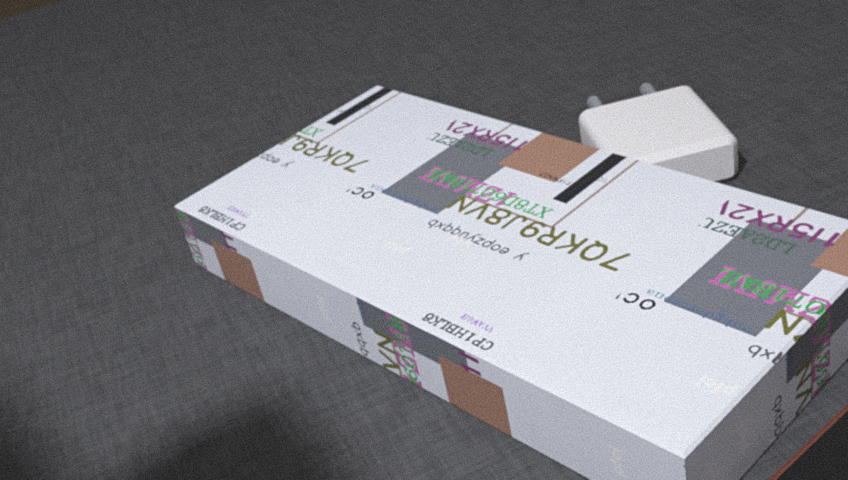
**Question:** How far is the charger @ column 663, row 132 from where the picture was taken?
(a) 0.671 m
(b) 0.330 m
(c) 0.162 m
**Answer:** (b) 0.330 m

**Question:** Check: point column 349, row 199 nearer than 0.7 m to camera?
(a) Yes
(b) No
**Answer:** (a) Yes

**Question:** How far into the scene is point column 759, row 421, counting from the camera?
(a) 0.230 m
(b) 0.154 m
**Answer:** (a) 0.230 m

**Question:** What's the depth to point column 173, row 233?
(a) 0.224 m
(b) 0.368 m
**Answer:** (b) 0.368 m

**Question:** Is the camera more than 0.5 m away from point column 534, row 347?
(a) No
(b) Yes
**Answer:** (a) No

